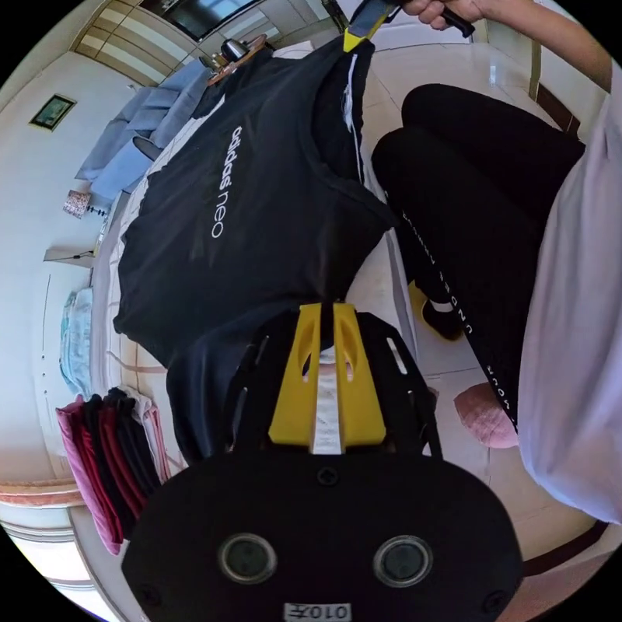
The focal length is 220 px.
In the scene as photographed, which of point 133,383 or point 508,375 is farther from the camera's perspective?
point 133,383

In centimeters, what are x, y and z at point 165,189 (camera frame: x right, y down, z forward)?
(-39.5, -32.5, 45.8)

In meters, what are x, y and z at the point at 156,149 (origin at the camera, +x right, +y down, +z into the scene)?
(-1.355, -1.386, 1.288)

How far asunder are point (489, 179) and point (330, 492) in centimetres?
32.6

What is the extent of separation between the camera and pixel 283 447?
0.200 ft

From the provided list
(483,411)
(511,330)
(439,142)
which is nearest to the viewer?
(511,330)

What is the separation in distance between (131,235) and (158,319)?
0.396 meters

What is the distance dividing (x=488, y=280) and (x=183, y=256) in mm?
446

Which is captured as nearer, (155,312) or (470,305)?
(470,305)

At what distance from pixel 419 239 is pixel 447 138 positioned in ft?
0.533

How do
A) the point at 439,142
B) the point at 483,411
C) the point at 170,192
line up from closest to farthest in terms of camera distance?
1. the point at 439,142
2. the point at 483,411
3. the point at 170,192

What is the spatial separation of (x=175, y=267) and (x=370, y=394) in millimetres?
399

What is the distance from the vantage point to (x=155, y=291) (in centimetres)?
37.9

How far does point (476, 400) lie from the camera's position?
1.172 feet

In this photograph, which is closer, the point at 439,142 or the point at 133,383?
the point at 439,142

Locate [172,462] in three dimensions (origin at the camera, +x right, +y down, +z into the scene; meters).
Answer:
(-0.288, 0.311, 0.333)

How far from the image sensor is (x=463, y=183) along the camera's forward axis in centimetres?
19.9

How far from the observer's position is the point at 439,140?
0.217 metres

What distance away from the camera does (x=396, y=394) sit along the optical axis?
0.073 meters

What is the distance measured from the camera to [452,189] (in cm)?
20.9

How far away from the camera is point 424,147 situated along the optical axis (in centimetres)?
22.9

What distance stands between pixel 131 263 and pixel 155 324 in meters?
0.276

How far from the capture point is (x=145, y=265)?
0.432 metres
